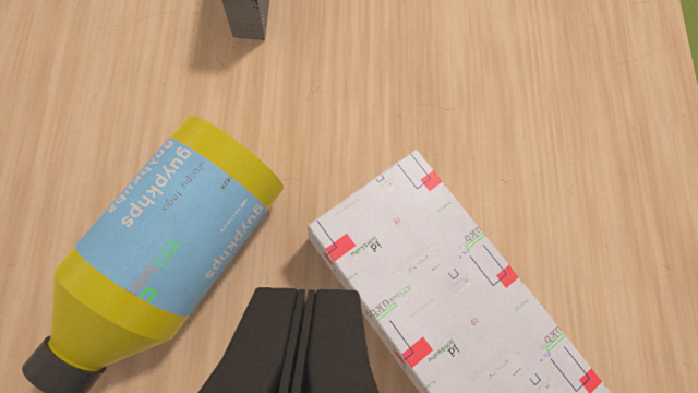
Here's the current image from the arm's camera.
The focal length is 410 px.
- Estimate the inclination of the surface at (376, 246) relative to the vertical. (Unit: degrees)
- ~90 deg
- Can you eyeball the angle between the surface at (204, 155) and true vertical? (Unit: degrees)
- ~89 deg
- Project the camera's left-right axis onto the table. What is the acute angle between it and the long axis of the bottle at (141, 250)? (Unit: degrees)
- ~56 deg
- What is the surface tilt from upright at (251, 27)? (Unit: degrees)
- ~0 deg
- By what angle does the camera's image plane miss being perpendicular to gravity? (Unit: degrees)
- ~15 deg
